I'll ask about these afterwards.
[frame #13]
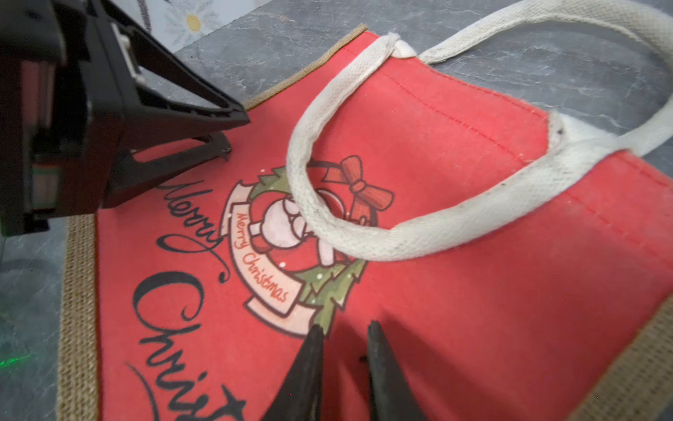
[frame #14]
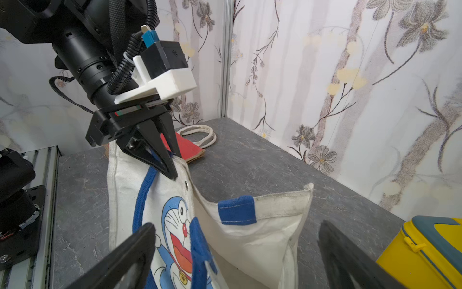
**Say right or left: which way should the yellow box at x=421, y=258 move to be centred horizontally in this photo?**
left

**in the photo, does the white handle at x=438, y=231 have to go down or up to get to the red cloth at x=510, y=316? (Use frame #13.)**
down

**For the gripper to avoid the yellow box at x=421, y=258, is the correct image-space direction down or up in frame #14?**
up

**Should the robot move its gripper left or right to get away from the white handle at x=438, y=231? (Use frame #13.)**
left

